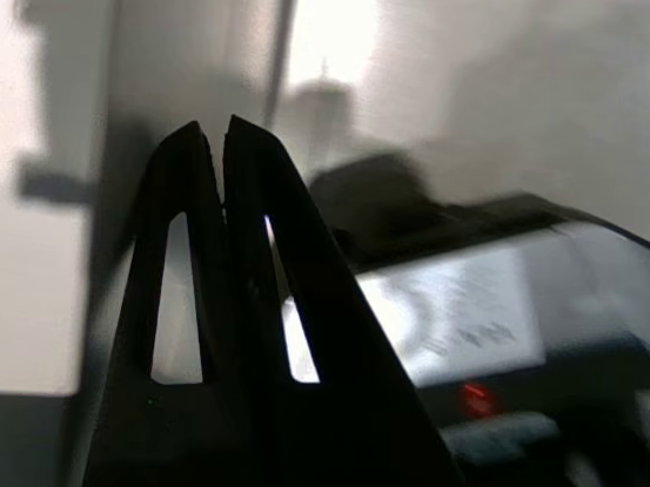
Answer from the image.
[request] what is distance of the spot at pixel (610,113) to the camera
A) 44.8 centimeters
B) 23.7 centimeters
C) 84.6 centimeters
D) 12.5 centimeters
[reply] C) 84.6 centimeters
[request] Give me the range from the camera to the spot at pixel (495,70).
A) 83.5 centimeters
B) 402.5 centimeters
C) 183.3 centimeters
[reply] A) 83.5 centimeters
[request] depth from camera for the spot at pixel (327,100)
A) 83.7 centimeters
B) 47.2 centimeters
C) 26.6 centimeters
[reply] A) 83.7 centimeters
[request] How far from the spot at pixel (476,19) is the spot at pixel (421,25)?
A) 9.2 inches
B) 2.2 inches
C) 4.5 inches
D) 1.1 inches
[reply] B) 2.2 inches
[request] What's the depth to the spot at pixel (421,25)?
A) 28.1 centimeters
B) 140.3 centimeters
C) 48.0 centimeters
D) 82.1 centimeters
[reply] D) 82.1 centimeters
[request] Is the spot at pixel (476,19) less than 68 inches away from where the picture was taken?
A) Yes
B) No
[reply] A) Yes
